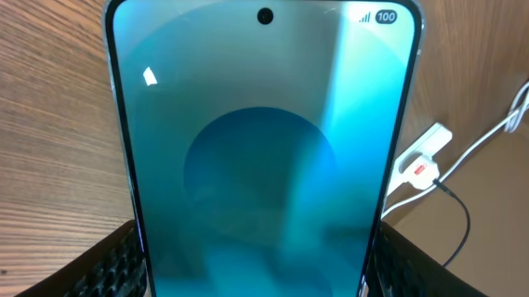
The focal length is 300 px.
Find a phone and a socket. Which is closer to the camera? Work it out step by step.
Phone: pixel (263, 71), depth ≈ 7.1 cm
Socket: pixel (437, 135), depth ≈ 48.3 cm
Compare the depths: 7.1 < 48.3
Answer: phone
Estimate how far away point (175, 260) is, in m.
0.09
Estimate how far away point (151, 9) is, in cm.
6.5
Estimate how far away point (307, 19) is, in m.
0.07
